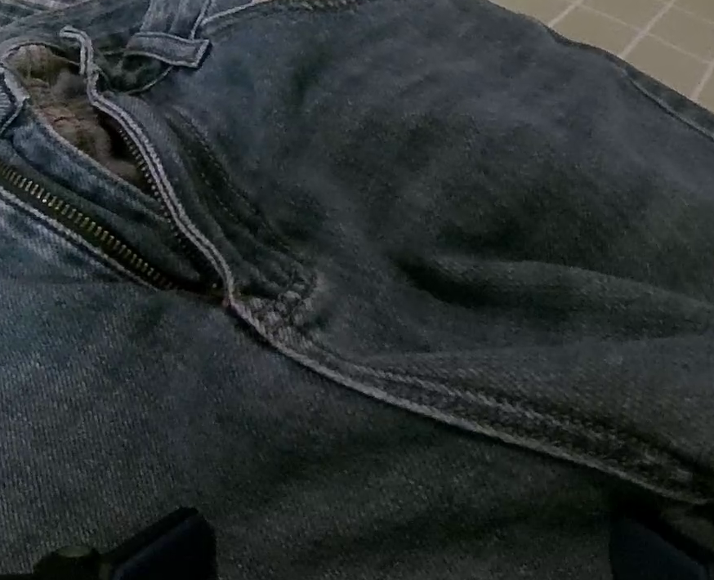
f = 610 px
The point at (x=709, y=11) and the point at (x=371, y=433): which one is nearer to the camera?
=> point at (x=371, y=433)
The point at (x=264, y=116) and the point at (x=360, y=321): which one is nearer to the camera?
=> point at (x=360, y=321)
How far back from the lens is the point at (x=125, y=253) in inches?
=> 6.4
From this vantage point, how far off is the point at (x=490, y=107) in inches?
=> 7.3
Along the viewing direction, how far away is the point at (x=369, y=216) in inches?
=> 6.8
